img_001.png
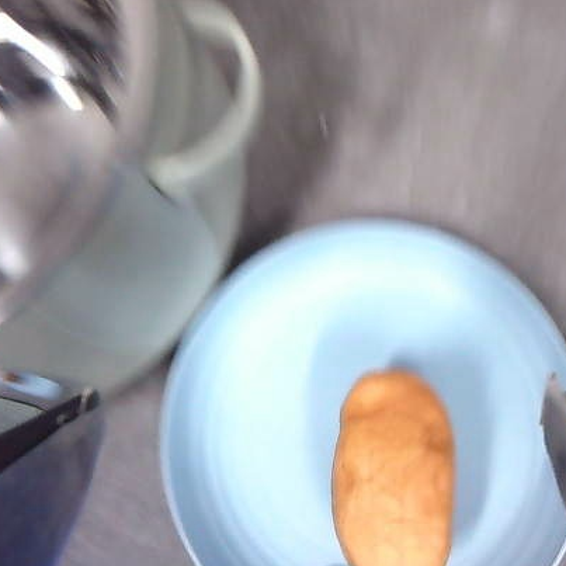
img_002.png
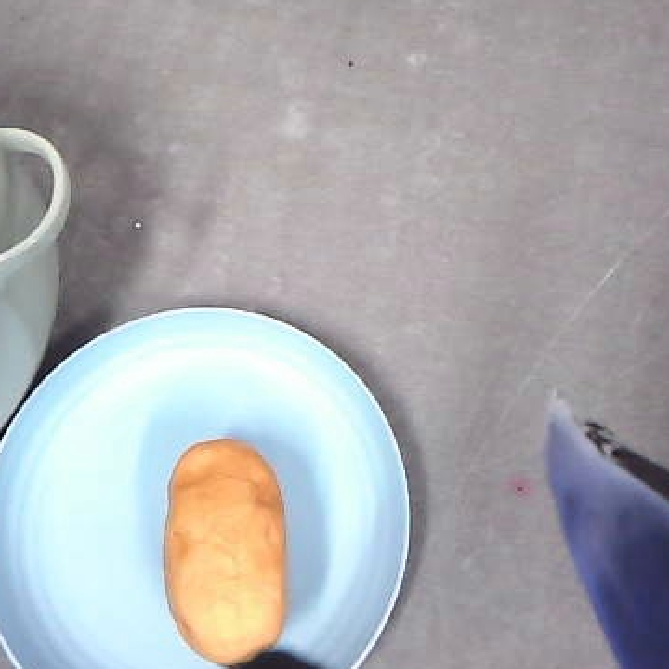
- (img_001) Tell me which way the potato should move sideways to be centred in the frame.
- left
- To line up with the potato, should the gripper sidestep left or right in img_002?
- left
